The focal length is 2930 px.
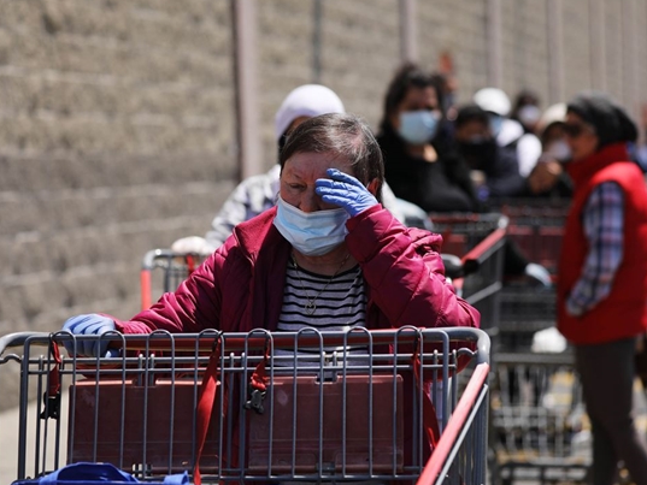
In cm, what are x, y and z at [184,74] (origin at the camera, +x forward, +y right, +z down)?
(2099, -99, -121)

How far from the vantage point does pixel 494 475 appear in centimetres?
1273

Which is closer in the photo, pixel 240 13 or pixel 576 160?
pixel 576 160

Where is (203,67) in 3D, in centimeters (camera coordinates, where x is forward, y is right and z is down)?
(2163, -89, -129)

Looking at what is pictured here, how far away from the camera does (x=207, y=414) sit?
638 cm

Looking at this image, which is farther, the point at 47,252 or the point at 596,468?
the point at 47,252

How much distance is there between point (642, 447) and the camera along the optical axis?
1220 centimetres

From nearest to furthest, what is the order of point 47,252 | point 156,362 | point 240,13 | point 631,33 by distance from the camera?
point 156,362 → point 47,252 → point 240,13 → point 631,33

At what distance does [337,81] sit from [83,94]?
1035cm

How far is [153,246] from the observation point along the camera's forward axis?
20033 millimetres

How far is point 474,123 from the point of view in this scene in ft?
64.8

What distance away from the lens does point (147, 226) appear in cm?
1983

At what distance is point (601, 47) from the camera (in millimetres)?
61520

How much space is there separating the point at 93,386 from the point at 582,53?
5103 cm

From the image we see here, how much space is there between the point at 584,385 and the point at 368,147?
543 cm

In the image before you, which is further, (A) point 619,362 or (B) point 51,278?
(B) point 51,278

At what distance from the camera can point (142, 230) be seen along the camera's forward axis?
19690 mm

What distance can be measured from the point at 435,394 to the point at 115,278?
1256 cm

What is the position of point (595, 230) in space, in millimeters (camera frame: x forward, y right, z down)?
(12178, 1134, -50)

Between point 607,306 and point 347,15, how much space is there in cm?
1685

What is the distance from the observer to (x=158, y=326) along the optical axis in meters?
7.22

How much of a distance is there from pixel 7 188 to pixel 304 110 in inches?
236

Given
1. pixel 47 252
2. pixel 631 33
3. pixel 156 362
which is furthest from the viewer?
pixel 631 33
